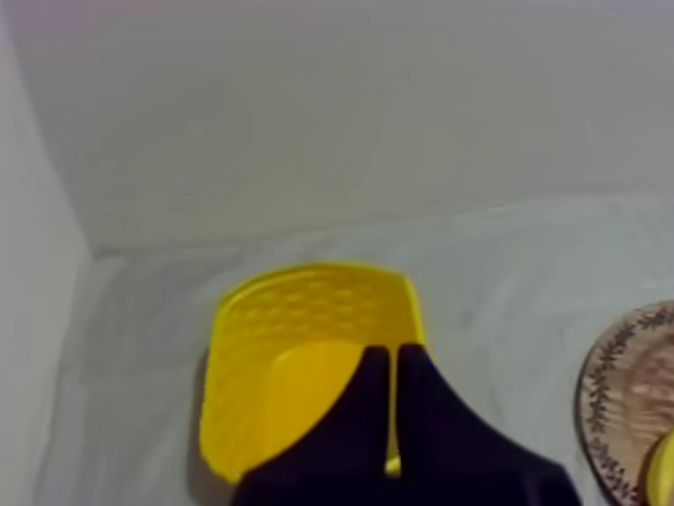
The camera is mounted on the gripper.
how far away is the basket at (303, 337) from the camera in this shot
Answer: 57.5 cm
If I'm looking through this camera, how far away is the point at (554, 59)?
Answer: 59.8 cm
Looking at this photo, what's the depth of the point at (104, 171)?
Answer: 65.6 cm
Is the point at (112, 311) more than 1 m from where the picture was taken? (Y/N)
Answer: N
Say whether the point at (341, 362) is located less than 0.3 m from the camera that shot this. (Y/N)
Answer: N
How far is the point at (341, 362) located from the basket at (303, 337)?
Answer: 5.1 cm
